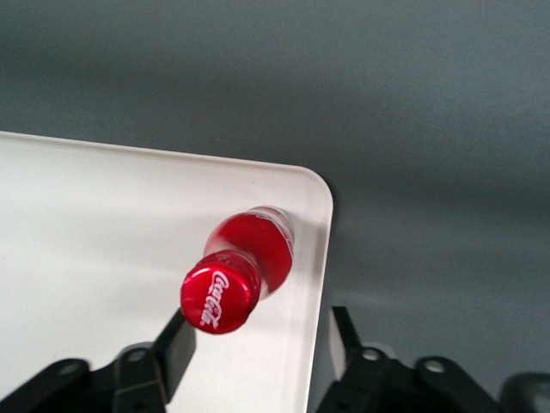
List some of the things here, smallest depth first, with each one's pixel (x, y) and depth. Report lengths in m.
red Coca-Cola bottle: [248, 256]; 0.139 m
white tray: [99, 242]; 0.309 m

